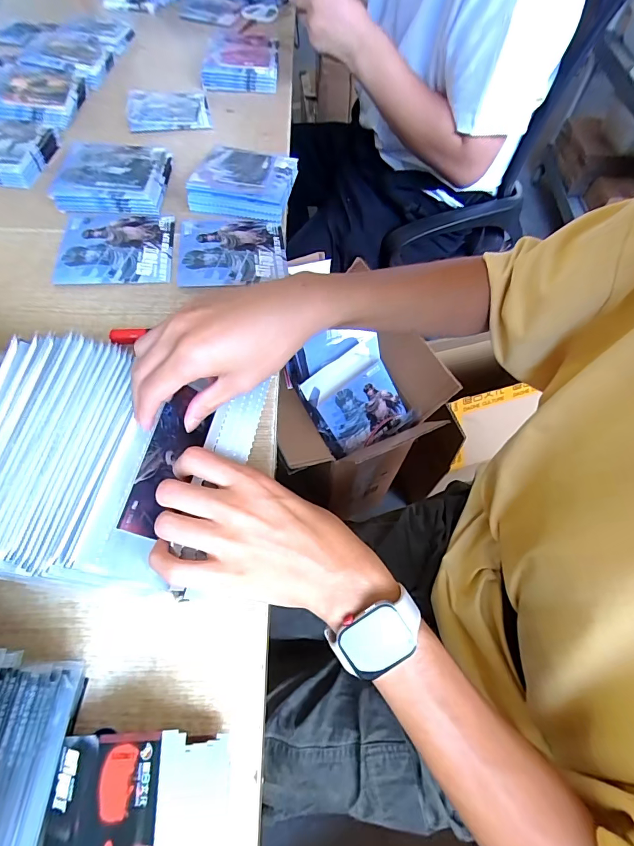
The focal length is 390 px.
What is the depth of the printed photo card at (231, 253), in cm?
51.5
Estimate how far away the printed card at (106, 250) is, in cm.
51.1
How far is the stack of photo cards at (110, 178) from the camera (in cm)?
57.0
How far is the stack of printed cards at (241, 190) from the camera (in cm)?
57.7
